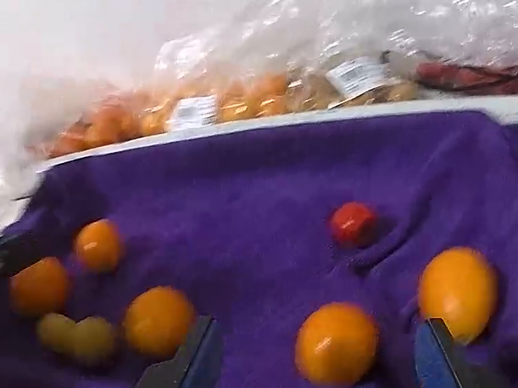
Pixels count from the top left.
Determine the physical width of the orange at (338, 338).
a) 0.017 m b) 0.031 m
b
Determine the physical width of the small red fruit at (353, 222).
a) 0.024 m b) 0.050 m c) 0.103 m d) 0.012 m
a
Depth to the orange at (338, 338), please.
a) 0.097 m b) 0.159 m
b
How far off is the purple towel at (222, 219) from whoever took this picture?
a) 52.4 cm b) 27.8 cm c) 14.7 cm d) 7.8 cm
b
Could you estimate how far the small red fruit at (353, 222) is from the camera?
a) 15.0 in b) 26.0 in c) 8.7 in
c
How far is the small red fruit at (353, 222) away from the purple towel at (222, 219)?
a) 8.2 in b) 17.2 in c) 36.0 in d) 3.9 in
d
